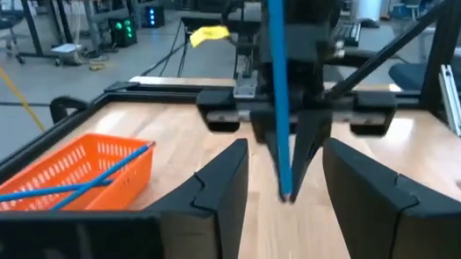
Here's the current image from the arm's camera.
Query: If the blue pencil at (140, 152) slid straight away from the gripper, which way would it move across this image, right or left?
Result: left
Query: Poking the orange tray at (85, 158) so it moves away from the image's vertical centre line: left or right side?
Result: right
Query: Would pushing the blue pencil at (140, 152) toward the gripper mean moving it leftward in the camera's view?
Result: no
Query: As a diptych made by cutting this image in two, which panel omits the part of the orange tray at (85, 158), right or left?
Result: right
